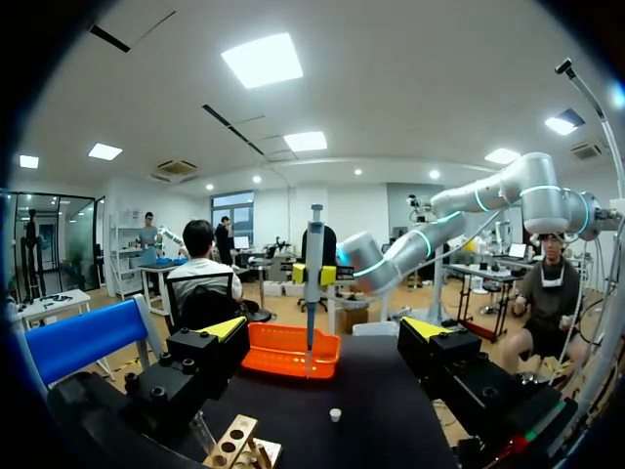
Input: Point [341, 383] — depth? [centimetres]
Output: about 43.9 cm
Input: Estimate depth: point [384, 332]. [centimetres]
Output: about 178.0 cm
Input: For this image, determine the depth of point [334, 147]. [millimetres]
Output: about 3299 mm
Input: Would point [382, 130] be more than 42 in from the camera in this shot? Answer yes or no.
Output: yes
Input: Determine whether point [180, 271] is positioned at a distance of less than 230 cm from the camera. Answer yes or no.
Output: yes
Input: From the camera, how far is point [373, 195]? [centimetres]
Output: about 527.9 cm
